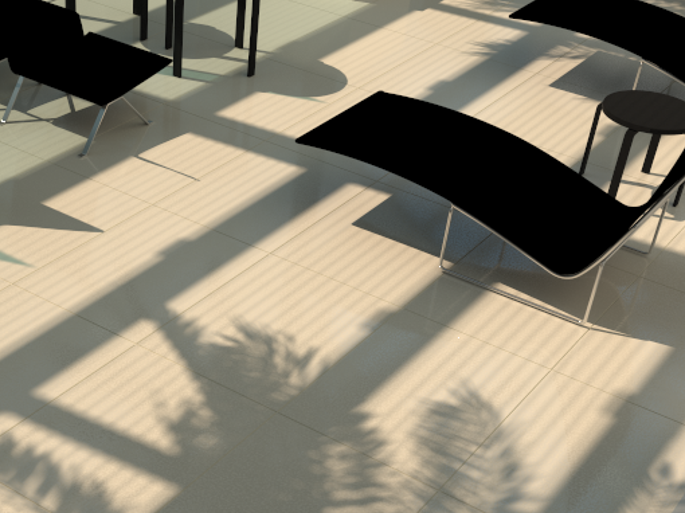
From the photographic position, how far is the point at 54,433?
4.91 metres

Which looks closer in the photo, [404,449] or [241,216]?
[404,449]

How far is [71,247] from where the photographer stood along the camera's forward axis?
6.26 meters

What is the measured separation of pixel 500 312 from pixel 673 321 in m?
0.89

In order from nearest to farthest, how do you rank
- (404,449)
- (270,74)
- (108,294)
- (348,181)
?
(404,449) < (108,294) < (348,181) < (270,74)

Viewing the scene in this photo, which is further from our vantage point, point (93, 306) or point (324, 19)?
point (324, 19)

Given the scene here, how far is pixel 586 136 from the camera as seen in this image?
8159 mm

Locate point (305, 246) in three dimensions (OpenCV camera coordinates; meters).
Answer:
(-0.21, -0.05, 6.53)

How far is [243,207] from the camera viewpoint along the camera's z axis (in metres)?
6.84

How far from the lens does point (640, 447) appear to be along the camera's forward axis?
17.4ft

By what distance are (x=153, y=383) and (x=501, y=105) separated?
13.2ft

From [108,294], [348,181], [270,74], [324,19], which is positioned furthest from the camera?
[324,19]

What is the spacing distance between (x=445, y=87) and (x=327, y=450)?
4194 mm

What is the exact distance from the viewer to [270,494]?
186 inches

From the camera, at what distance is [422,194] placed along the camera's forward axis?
7.21 m

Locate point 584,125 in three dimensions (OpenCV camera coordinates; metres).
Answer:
(1.59, -0.84, 8.31)

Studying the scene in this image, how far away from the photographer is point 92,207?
21.8 ft

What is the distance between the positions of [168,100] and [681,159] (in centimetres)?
369

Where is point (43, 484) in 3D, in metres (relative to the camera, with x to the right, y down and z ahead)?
(-1.22, 0.92, 4.62)

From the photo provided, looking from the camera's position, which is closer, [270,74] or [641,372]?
[641,372]

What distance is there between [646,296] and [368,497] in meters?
2.35

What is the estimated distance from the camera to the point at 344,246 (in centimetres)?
657

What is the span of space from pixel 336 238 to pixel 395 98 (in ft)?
3.46
